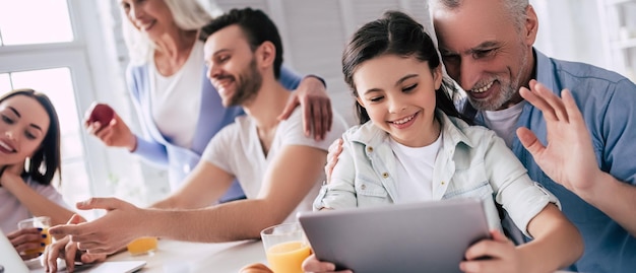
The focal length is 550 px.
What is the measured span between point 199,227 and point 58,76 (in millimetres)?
1067

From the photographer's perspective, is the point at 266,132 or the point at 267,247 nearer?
the point at 267,247

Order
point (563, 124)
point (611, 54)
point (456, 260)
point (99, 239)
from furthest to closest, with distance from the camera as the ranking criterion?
1. point (611, 54)
2. point (99, 239)
3. point (563, 124)
4. point (456, 260)

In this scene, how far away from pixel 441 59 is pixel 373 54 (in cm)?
25

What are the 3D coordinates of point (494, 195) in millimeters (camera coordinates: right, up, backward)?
(363, -121, -1130)

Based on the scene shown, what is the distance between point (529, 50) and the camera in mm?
1346

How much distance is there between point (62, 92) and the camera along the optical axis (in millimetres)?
2205

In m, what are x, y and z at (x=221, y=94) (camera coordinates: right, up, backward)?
(-0.40, 0.17, -2.29)

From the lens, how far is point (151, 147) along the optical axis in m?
2.47

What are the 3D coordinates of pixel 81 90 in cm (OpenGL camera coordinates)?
(-100, 19, -232)

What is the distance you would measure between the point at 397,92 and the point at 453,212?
40 cm

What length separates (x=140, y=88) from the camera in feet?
8.20

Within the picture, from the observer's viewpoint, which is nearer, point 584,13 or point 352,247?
point 352,247

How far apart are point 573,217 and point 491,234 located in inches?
22.9

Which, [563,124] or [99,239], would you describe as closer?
[563,124]

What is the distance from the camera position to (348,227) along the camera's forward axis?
2.77ft

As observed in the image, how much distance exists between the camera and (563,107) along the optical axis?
1.02 metres

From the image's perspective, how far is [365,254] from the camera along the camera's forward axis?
34.7 inches

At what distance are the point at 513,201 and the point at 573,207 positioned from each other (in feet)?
1.02

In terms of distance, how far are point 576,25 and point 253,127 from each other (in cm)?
275

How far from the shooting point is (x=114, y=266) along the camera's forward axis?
4.96ft

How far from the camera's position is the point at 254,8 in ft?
8.24

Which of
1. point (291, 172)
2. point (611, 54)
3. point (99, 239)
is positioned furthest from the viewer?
point (611, 54)
